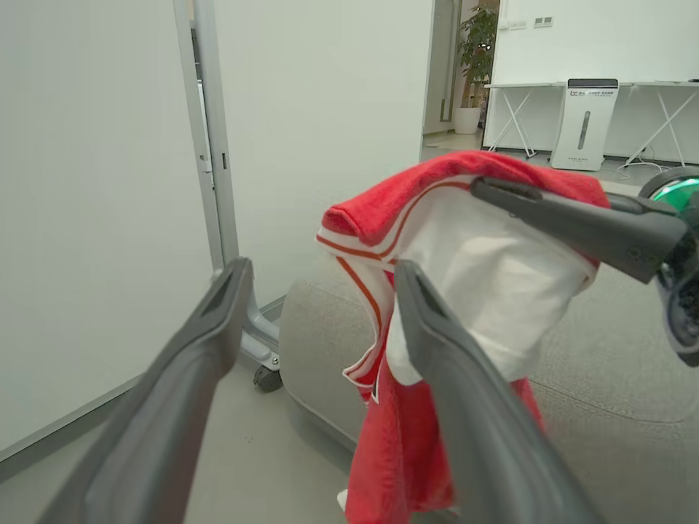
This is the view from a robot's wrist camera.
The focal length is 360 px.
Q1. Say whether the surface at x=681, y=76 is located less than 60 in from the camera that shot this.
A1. Nope.

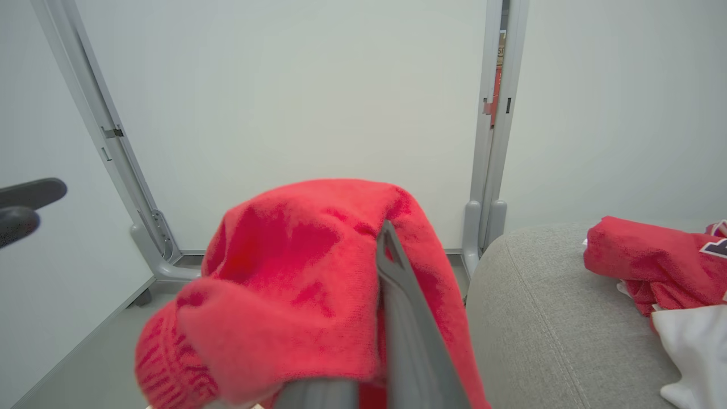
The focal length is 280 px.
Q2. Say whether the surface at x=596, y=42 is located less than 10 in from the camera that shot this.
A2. Nope.

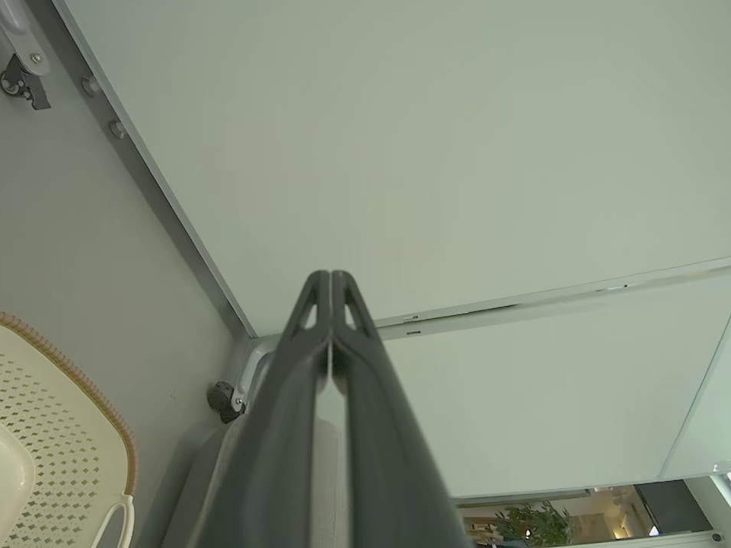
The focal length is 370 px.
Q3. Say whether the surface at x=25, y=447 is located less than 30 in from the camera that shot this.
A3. Yep.

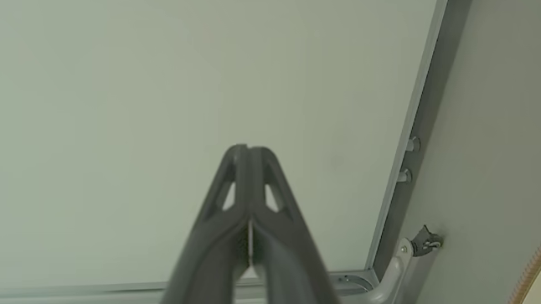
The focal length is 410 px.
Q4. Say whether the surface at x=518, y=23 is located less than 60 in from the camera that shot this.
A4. Yep.

